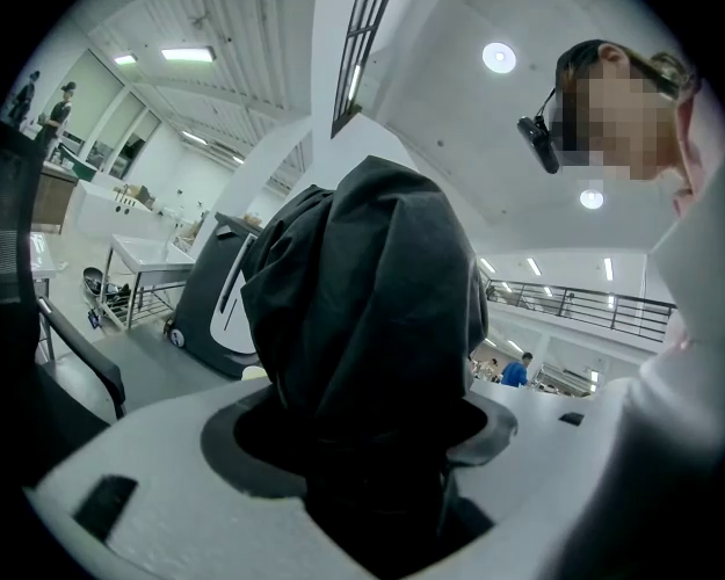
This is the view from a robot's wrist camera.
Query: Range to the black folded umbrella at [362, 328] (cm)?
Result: 7.1 centimetres
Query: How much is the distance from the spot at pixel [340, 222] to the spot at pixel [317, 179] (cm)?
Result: 288.7 centimetres
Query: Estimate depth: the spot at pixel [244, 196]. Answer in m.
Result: 1.340 metres
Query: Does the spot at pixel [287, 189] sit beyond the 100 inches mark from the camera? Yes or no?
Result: Yes
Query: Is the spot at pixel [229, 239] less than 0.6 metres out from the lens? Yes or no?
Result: No
